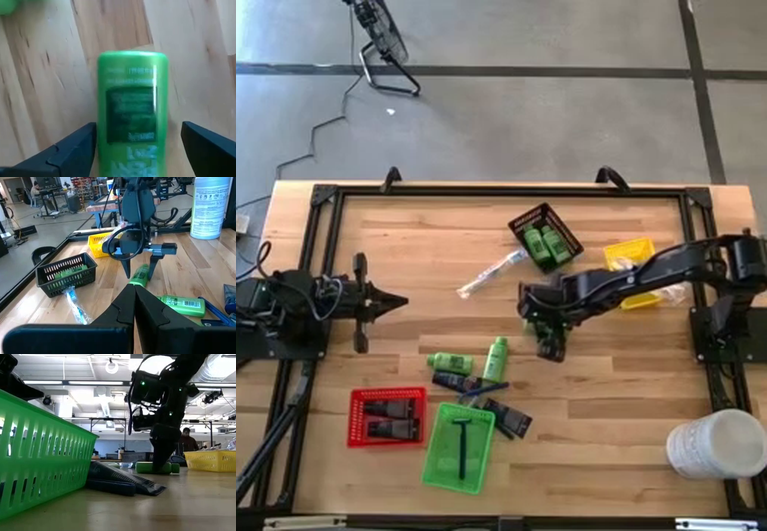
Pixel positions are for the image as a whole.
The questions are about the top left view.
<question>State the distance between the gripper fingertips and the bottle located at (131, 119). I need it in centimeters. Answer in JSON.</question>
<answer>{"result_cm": 2.5}</answer>
